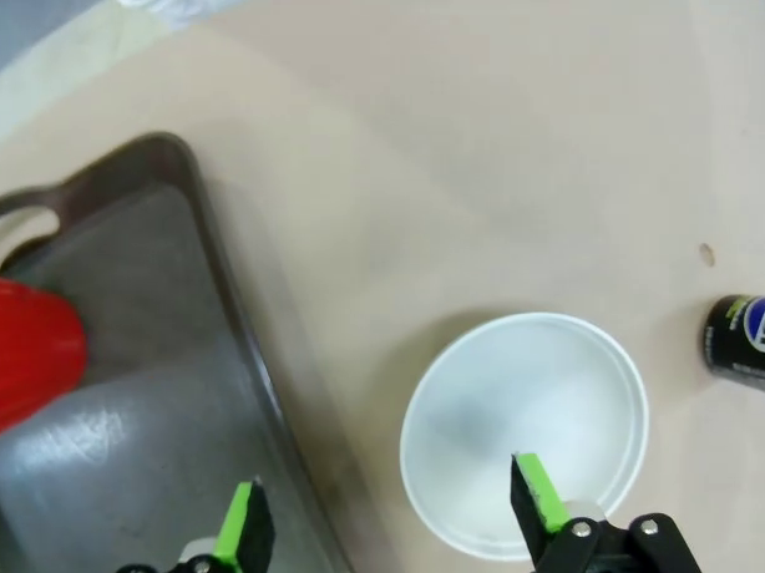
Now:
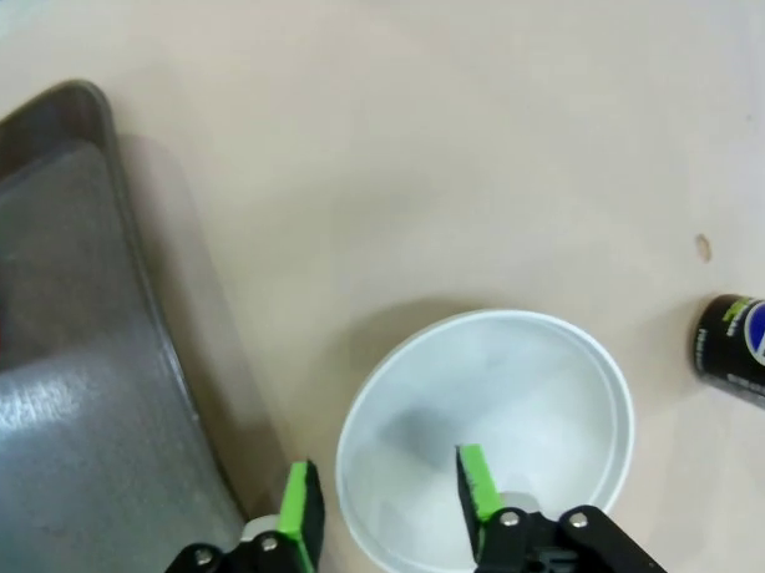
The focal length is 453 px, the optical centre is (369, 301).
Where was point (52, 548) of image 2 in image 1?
[127, 549]
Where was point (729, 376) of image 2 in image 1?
[734, 365]
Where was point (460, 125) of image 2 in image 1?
[489, 164]
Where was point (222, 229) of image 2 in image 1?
[295, 258]
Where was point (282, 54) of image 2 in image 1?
[337, 109]
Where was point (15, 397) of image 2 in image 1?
[101, 408]
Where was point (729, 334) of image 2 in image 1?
[731, 328]
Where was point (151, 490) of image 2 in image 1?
[230, 486]
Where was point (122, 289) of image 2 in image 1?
[208, 311]
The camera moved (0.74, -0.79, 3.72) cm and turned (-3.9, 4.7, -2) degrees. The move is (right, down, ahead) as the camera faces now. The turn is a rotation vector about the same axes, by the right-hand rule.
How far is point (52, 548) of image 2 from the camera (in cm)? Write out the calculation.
In image 1: (127, 549)
Lens distortion: too large to triangulate
Depth by eye ≈ 19.1 cm
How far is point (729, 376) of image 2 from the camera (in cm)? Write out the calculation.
In image 1: (734, 365)
Lens distortion: too large to triangulate
Depth by eye ≈ 16.2 cm
